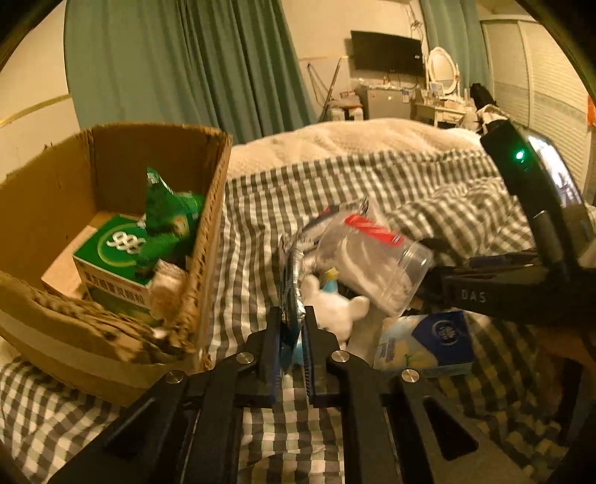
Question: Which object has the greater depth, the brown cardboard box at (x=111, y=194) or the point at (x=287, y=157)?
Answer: The point at (x=287, y=157)

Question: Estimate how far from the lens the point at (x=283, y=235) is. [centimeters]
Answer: 28.4 cm

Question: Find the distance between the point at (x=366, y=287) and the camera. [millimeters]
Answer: 177 mm

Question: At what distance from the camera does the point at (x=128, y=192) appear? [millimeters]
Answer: 276 mm

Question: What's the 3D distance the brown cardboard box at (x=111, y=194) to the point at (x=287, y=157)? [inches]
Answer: 12.5 in

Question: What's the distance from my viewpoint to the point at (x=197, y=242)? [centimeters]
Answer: 10.2 cm

